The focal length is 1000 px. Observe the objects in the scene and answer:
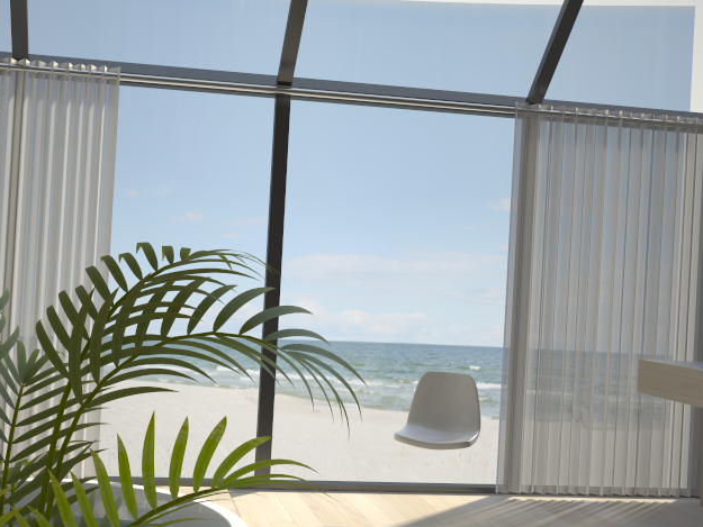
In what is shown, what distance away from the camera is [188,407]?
15221mm

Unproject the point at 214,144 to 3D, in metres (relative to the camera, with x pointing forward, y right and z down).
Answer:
(15.33, -2.13, -1.85)

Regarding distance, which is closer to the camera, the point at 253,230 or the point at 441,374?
the point at 441,374

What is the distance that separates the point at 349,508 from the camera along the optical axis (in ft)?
15.9

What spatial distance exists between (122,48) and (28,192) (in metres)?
10.8

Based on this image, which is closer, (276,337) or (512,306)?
(276,337)

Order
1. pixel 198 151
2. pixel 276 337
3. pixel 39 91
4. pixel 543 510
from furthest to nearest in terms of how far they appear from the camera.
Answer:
pixel 198 151 > pixel 543 510 > pixel 39 91 > pixel 276 337

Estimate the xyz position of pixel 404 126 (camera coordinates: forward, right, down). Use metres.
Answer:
(15.68, 0.82, -2.15)

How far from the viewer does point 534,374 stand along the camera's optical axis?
17.6ft

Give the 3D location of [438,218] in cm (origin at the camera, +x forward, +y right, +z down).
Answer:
(1567, 134, -70)

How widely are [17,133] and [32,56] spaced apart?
0.43 m

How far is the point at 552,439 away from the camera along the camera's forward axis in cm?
541

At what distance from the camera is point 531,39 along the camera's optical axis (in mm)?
15678

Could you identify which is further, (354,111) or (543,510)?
(354,111)

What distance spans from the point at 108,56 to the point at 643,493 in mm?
11592

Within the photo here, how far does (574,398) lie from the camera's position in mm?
5453

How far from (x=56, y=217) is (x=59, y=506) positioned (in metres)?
3.65

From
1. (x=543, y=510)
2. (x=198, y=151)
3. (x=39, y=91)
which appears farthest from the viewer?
(x=198, y=151)

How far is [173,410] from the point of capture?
15168 millimetres

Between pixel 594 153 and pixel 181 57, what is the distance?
10851 millimetres

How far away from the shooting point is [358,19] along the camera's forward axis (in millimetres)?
15664

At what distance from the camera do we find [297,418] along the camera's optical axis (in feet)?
50.9

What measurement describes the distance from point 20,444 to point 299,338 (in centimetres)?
1079
